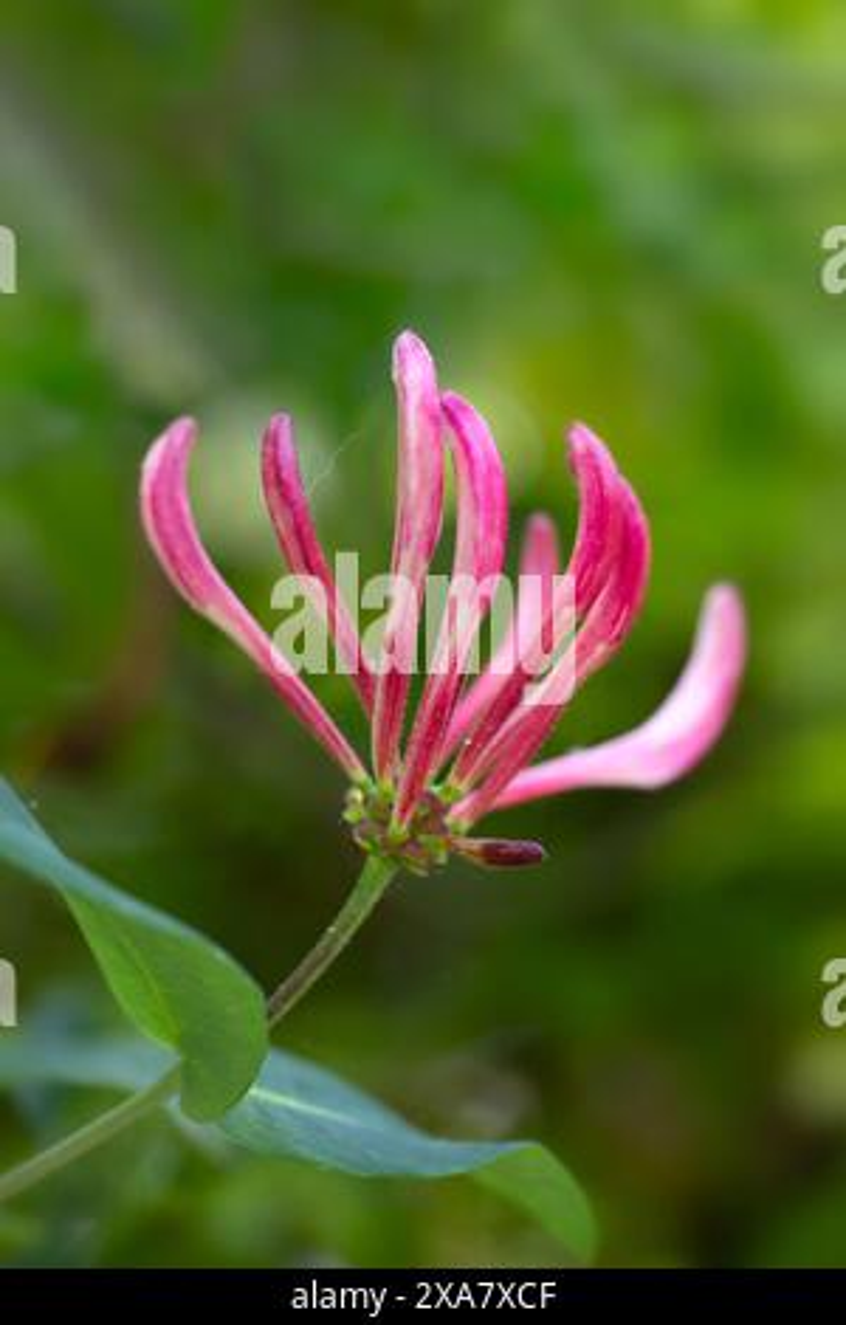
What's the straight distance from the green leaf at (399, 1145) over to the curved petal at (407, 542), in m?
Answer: It's about 0.056 metres.
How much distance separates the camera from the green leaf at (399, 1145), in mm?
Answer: I'd say 365 millimetres.
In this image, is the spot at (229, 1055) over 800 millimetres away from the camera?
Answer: No
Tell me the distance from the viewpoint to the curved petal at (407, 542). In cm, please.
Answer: I'd say 35.5 centimetres.
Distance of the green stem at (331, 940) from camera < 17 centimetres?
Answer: No
